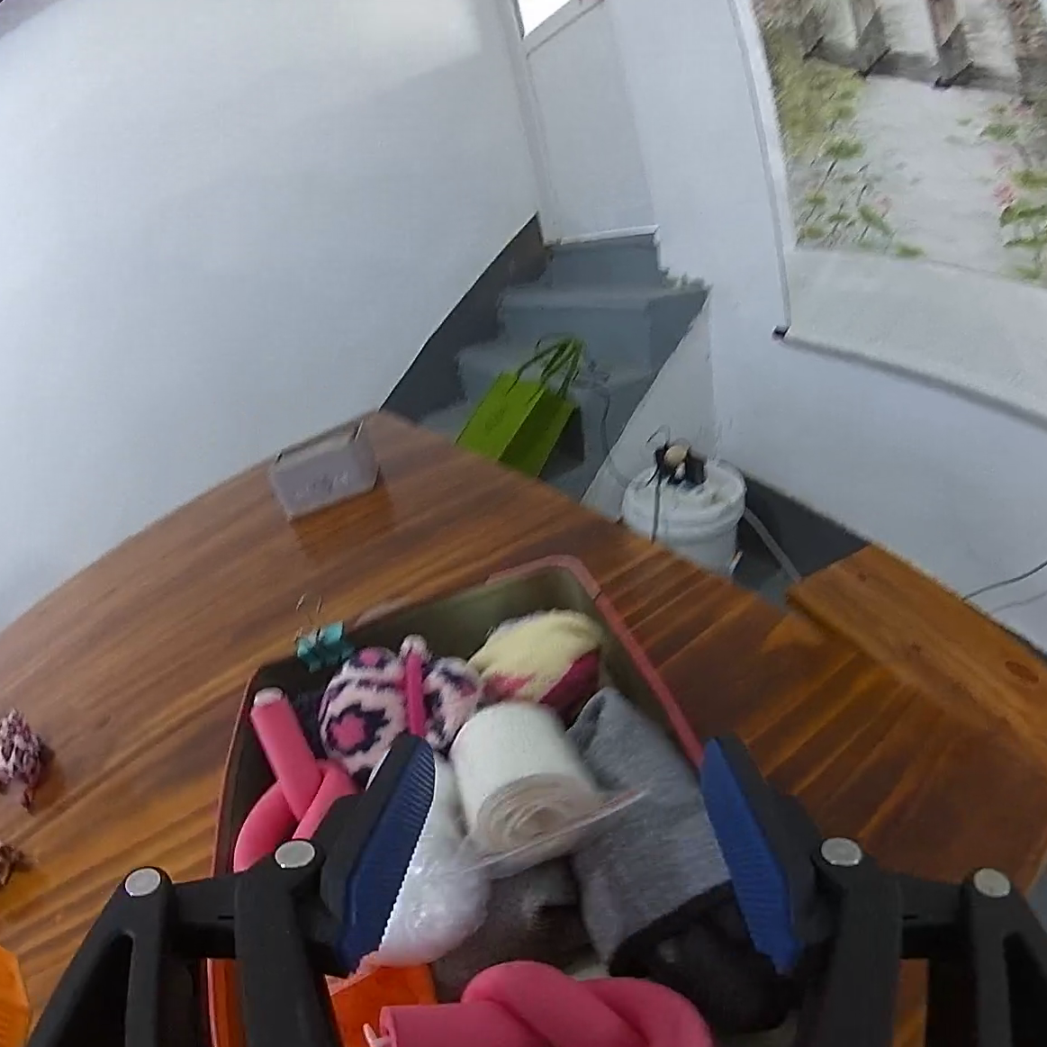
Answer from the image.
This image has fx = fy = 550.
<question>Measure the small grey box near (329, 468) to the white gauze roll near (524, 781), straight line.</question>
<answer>0.494 m</answer>
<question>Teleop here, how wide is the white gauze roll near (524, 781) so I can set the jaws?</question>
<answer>0.037 m</answer>
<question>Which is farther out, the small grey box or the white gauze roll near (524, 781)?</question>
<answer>the small grey box</answer>
